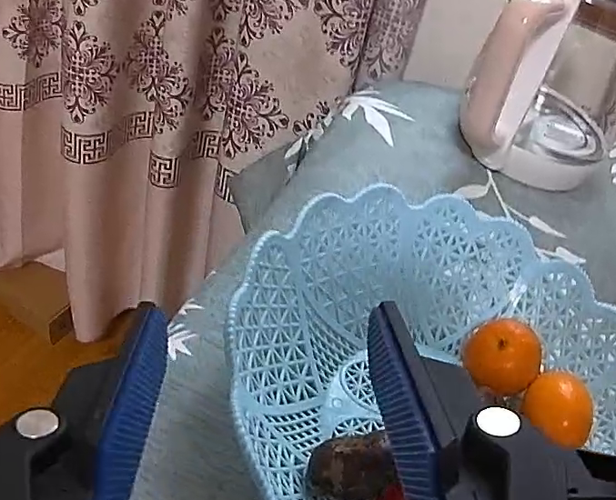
depth at the spot at [581, 406]:
23.3 cm
extra depth of the spot at [133, 48] over the spot at [359, 285]:
44.1 cm
proximity winner the spot at [569, 26] vs the spot at [612, 498]:
The spot at [612, 498]
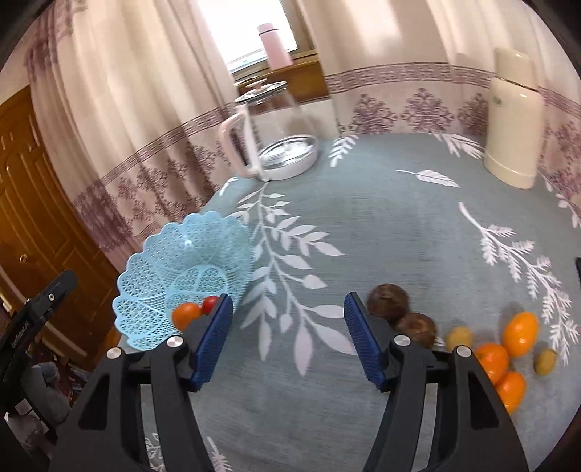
depth at the spot at [362, 231]:
27.9 cm
extra depth of the spot at [164, 268] over the spot at [474, 224]:
9.5 cm
proximity winner the spot at [281, 317] vs the spot at [179, 214]:
The spot at [281, 317]
